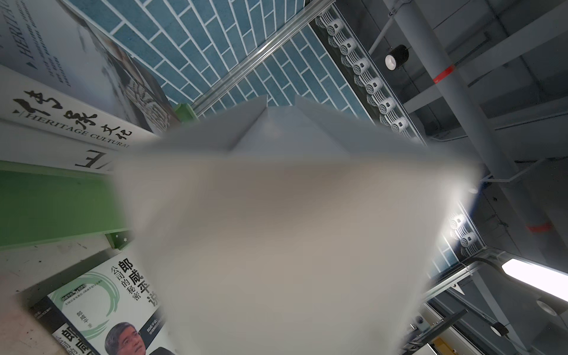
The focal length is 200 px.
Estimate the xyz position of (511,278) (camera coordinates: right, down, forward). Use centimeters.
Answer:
(72.3, 23.8, 61.0)

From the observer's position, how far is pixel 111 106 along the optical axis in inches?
8.16

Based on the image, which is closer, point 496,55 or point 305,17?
point 305,17

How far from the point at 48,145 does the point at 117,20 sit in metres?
0.337

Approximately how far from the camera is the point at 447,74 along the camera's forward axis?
70.33 inches

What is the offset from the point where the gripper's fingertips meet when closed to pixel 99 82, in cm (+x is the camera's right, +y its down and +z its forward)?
(-18.7, -16.2, 11.7)

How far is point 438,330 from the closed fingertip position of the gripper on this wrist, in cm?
77.7

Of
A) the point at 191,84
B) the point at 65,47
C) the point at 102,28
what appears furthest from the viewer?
the point at 191,84

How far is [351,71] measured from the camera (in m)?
0.712

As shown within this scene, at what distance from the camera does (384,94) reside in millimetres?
707

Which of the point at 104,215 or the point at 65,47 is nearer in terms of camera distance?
the point at 65,47

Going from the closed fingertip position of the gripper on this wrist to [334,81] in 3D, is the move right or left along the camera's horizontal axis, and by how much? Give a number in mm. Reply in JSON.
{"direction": "right", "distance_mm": 211}

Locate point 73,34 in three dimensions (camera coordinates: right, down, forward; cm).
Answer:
(-22.1, -16.4, 21.8)

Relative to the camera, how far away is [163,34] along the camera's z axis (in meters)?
0.451

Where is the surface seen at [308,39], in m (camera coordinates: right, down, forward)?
(0.116, -0.521, 0.717)

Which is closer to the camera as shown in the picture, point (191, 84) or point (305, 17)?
point (191, 84)

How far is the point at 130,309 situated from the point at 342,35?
97.8cm

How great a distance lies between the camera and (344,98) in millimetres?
721

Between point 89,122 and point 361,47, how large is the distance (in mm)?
819

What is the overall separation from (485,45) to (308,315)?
131.14 inches

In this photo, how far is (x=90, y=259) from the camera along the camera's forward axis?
455 mm

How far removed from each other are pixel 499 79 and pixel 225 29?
306.9cm

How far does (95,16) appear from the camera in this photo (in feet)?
1.146

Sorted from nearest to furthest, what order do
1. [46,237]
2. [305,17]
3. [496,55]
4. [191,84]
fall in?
[46,237] < [191,84] < [305,17] < [496,55]

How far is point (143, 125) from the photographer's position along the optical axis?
0.242m

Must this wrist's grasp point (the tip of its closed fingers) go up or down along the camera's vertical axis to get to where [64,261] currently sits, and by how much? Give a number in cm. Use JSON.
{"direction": "down", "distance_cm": 7.7}

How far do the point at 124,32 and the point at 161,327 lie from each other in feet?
1.967
